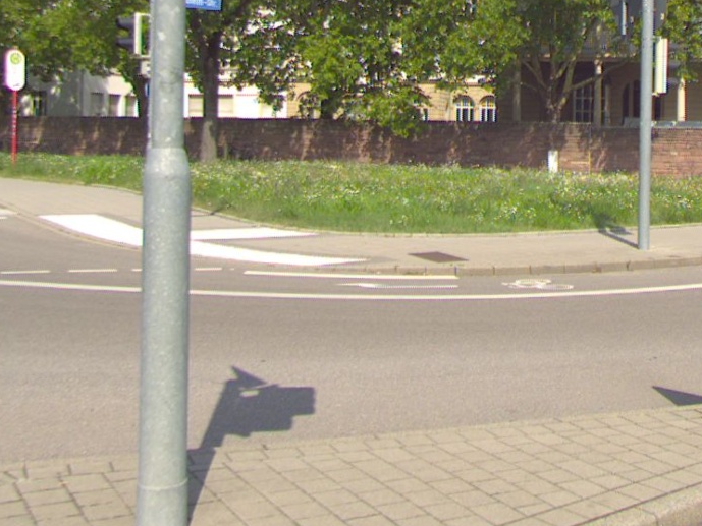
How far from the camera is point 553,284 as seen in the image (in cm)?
1166

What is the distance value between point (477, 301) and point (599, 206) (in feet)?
32.1

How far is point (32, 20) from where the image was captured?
46.7 meters

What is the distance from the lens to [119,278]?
11098 millimetres

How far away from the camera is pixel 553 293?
35.3 ft

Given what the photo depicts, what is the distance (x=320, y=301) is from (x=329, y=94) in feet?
129

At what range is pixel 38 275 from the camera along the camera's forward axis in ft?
36.6

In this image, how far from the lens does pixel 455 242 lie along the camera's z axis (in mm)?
14796

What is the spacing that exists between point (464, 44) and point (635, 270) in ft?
90.2

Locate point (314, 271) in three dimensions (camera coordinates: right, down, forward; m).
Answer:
(-0.40, 0.08, 12.45)

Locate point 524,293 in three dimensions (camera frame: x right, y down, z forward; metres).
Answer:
(1.87, 0.32, 10.84)

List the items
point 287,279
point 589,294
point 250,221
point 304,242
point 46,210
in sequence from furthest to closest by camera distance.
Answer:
point 46,210 > point 250,221 > point 304,242 > point 287,279 > point 589,294

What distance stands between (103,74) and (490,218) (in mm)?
64741

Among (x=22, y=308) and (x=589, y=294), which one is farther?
(x=589, y=294)

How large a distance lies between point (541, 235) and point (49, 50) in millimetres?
46205

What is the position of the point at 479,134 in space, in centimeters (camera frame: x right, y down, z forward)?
(581, -554, 4504)

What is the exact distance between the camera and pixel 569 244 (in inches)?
586

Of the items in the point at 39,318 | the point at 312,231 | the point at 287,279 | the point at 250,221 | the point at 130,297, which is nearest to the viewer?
the point at 39,318

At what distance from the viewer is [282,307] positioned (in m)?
9.53

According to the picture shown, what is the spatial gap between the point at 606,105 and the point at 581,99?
1405 millimetres

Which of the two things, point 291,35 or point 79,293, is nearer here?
point 79,293

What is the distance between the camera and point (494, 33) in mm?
40376

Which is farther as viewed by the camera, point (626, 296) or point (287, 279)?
point (287, 279)
